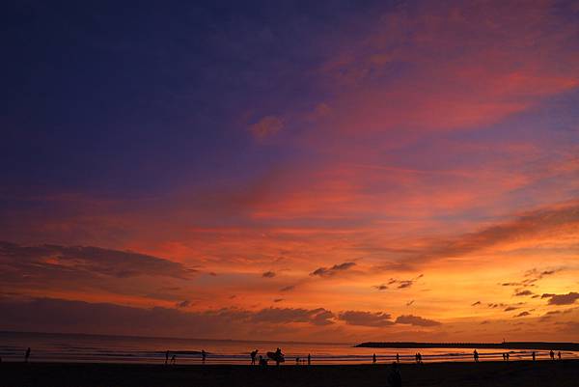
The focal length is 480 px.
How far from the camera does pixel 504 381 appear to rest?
39156 mm

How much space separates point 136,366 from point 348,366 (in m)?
25.3

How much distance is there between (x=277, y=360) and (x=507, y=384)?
25.6 metres

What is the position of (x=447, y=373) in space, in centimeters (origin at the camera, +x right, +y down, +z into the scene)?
(1617, 1850, 4909)

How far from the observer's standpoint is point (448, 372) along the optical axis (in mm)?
51156

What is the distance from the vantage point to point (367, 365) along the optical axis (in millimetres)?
61844

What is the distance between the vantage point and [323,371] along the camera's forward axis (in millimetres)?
53344

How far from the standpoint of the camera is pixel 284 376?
47.7 metres

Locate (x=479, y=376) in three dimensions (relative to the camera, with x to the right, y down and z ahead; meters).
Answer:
(17.35, 16.77, 43.81)

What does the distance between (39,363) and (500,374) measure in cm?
4617

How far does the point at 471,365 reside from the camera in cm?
5738

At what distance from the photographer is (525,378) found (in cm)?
3991

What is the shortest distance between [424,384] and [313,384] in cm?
942

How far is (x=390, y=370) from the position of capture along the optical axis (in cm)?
5497

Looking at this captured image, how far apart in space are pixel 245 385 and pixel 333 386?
24.4ft

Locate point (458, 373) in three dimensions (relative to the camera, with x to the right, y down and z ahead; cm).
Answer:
(1701, 1812, 4809)

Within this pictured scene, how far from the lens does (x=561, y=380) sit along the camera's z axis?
37.0m

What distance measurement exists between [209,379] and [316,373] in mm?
12103
